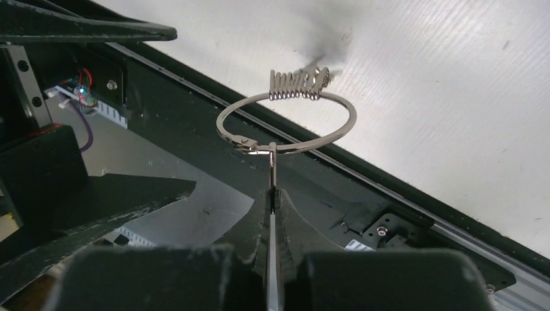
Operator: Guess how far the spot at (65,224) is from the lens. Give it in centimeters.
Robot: 14.9
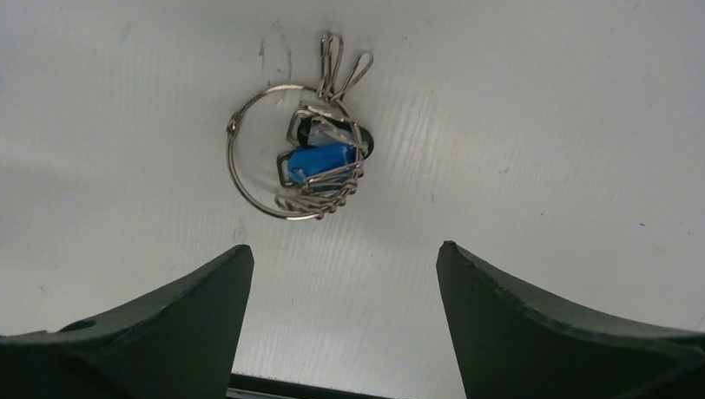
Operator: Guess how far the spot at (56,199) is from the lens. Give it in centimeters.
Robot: 24.1
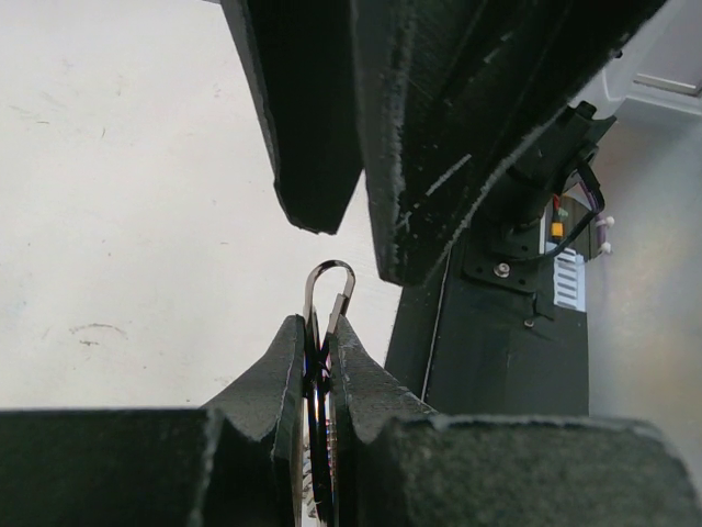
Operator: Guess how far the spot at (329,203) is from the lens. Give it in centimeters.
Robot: 12.6
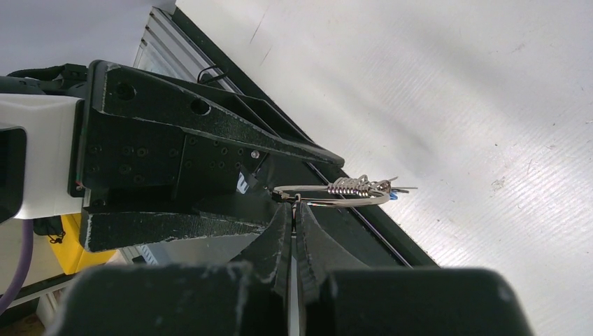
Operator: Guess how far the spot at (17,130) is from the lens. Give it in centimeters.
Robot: 12.9
